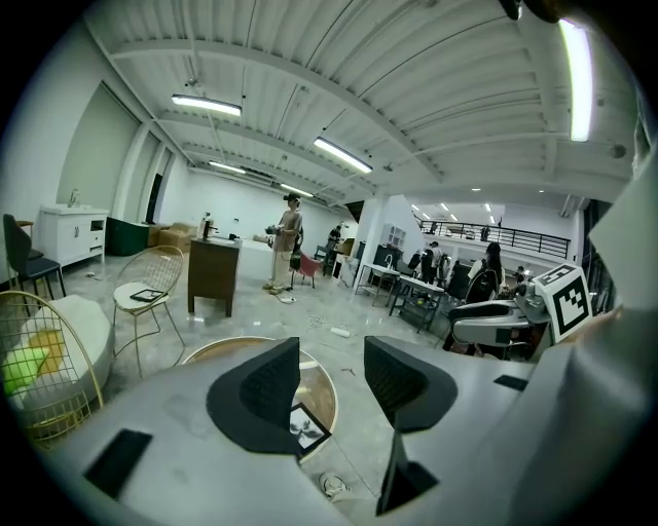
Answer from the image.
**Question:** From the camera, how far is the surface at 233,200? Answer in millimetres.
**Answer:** 4386 mm

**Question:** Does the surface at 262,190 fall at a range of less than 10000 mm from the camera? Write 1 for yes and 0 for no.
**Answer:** 1

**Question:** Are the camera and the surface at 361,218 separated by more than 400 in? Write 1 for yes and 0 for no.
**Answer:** 0

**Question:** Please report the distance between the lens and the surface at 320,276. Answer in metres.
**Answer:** 4.448 m

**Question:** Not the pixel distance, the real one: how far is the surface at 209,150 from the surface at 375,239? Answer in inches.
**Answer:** 206.6 in

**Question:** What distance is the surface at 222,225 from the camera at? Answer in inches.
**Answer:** 173.4 in

